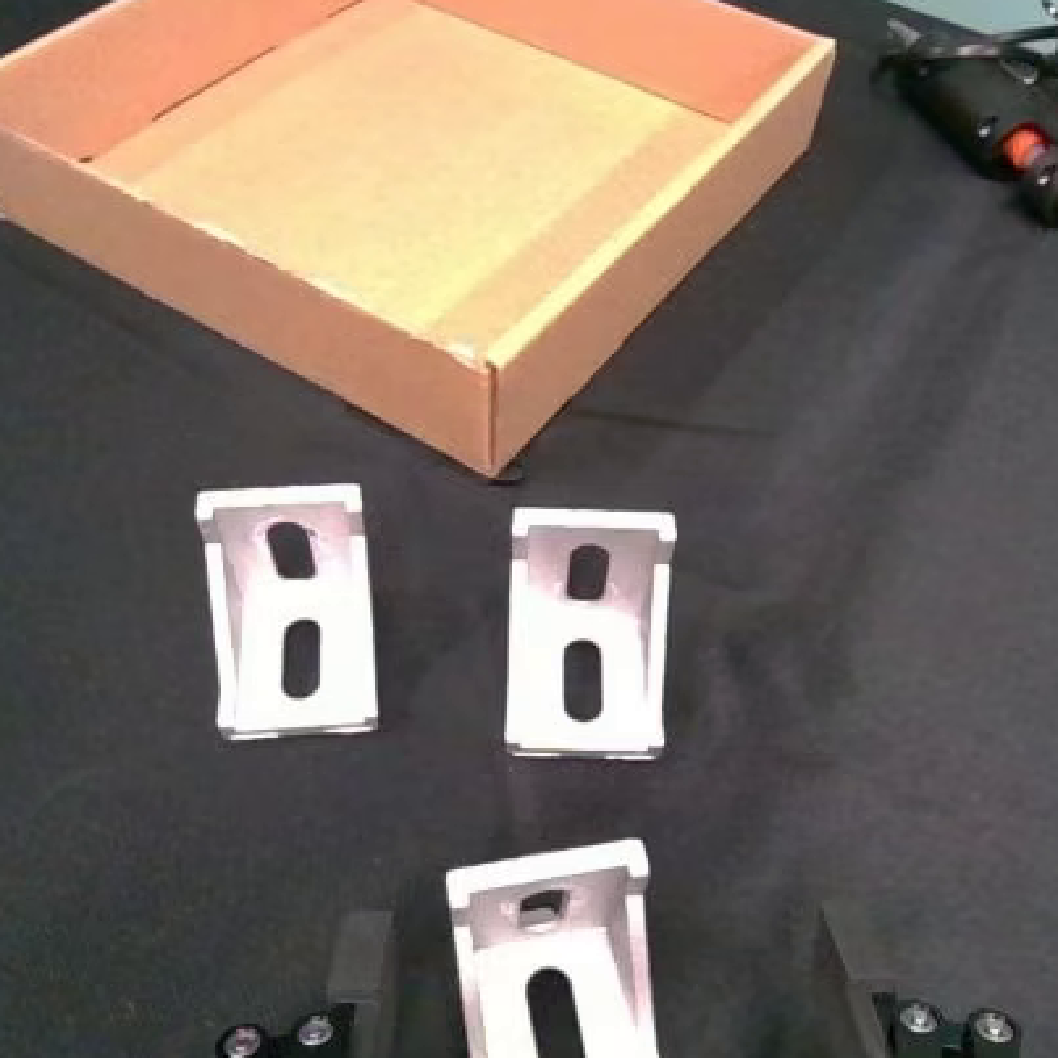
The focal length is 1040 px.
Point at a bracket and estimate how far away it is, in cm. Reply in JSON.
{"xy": [282, 673], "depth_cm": 24.4}
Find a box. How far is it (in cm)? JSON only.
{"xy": [429, 187], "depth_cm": 35.2}
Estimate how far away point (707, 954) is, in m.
0.214
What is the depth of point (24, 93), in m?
0.321
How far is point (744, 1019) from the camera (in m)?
0.207
